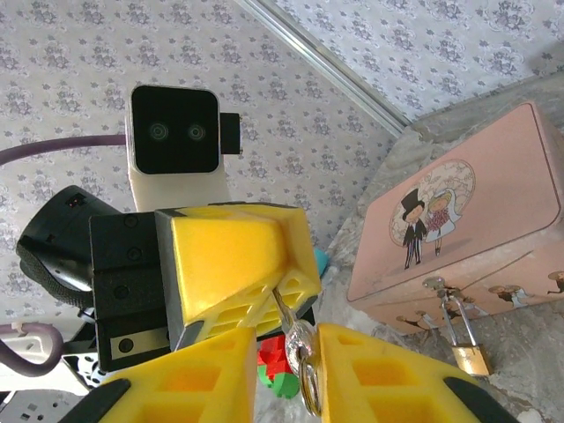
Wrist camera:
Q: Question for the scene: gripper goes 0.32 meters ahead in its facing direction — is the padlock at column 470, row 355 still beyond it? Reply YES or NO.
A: NO
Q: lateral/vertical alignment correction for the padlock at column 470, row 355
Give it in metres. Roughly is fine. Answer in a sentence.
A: Centering the claw on the padlock at column 470, row 355 means moving it 0.17 meters to the right and 0.18 meters down.
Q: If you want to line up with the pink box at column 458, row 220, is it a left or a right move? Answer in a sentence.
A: In the photo, the pink box at column 458, row 220 is found to the right of the gripper.
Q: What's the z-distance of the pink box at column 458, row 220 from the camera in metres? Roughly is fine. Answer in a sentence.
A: Along the camera's viewing axis, the pink box at column 458, row 220 is 0.33 meters out.
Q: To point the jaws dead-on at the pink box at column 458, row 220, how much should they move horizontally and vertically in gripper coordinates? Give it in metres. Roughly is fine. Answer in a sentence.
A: Aligning the claw with the pink box at column 458, row 220 in the end effector's frame takes 0.17 meters to the right and 0.08 meters down.
